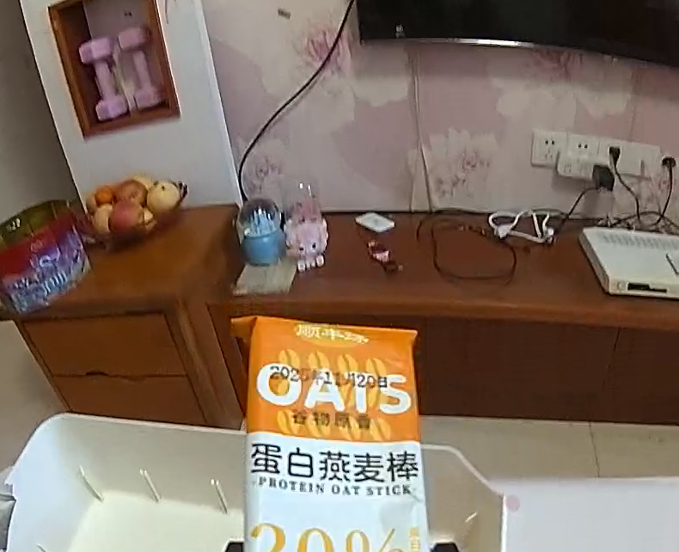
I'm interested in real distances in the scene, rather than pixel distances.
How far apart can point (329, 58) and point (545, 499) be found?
1.10 meters

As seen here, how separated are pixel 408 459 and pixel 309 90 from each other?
122.7 centimetres

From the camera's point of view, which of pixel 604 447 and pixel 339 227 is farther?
pixel 339 227

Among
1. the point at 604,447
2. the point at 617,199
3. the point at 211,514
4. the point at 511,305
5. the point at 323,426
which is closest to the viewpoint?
the point at 323,426

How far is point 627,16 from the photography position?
937 millimetres

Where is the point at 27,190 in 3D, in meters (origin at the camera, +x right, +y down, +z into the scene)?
(-1.573, -0.540, 2.370)

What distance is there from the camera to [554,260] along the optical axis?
44.57 inches

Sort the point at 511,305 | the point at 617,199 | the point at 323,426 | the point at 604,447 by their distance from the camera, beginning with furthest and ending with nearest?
the point at 617,199, the point at 604,447, the point at 511,305, the point at 323,426

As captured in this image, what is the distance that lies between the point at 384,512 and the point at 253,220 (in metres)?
1.10

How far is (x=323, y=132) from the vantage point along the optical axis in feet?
4.24

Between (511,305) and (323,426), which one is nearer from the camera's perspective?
(323,426)

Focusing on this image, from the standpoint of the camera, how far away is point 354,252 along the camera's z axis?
3.999 feet

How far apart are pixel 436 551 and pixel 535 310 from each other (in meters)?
0.97

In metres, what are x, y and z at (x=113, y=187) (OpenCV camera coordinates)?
(-0.521, -0.233, 1.159)

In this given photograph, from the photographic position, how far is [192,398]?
3.659 ft

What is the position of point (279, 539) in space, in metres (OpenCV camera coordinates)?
(-0.013, 0.054, 0.099)

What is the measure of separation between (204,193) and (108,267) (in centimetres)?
32.7

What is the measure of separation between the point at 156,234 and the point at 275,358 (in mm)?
1137

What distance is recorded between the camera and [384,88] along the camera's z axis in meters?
1.21

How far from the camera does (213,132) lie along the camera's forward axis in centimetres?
122.2

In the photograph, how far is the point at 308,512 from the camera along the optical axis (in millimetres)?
104

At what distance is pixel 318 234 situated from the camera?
119.9cm

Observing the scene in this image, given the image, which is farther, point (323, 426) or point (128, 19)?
point (128, 19)
